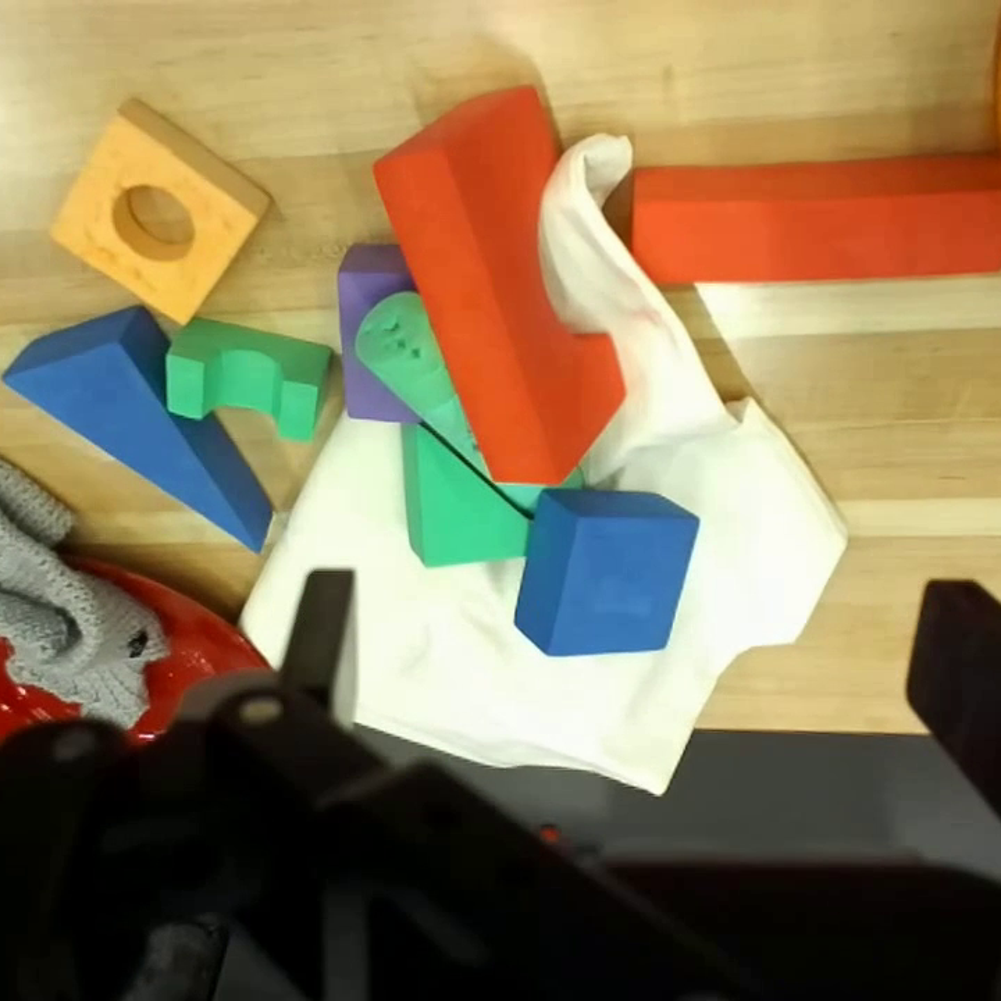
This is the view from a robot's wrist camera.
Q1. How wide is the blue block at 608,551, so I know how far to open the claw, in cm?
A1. My estimate is 7.9 cm.

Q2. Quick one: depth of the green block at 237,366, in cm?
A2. Maybe 52.2 cm.

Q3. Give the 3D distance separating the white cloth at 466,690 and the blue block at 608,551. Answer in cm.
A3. 16.0 cm or so.

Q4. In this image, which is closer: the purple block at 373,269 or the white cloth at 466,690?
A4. The purple block, it seems.

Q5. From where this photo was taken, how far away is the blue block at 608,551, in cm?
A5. 49.0 cm or so.

